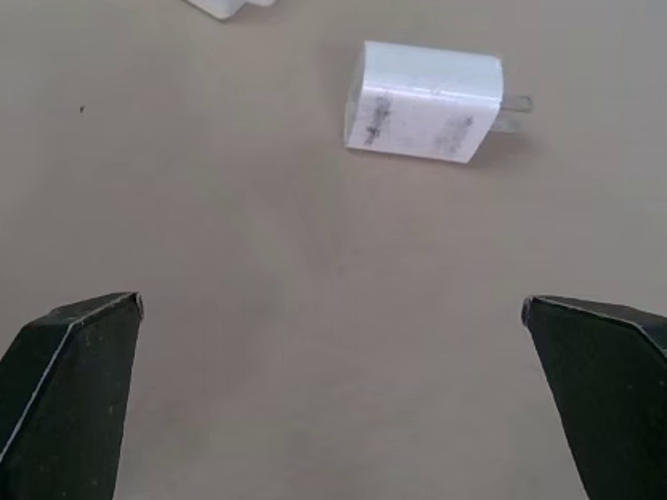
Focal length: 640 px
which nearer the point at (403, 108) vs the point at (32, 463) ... point at (32, 463)
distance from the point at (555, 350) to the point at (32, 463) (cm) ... 7.3
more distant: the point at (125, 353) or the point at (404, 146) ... point at (404, 146)
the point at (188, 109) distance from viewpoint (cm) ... 22.8
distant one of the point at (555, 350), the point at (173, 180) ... point at (173, 180)
